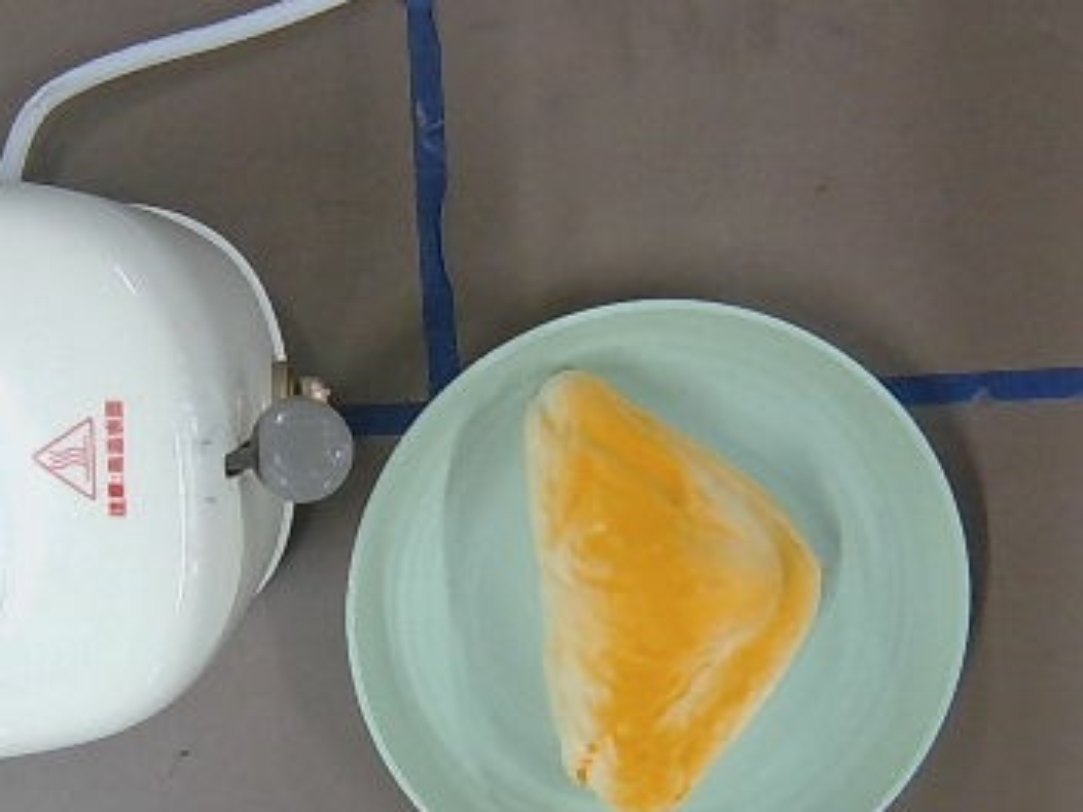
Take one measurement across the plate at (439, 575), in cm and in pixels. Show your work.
True size ≈ 20.0 cm
Opposite edges: (347, 605), (967, 605)
Size in the image = 967 - 347 = 620 px
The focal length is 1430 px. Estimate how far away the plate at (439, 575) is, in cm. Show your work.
Depth = focal length × true size / size in the image = 1430 × 20.0 / 620 = 46.1 cm
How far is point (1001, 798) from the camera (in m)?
0.498
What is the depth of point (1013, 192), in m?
0.462
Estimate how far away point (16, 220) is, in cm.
30.1
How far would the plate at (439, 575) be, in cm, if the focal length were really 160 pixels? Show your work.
Depth = focal length × true size / size in the image = 160 × 20.0 / 620 = 5.2 cm
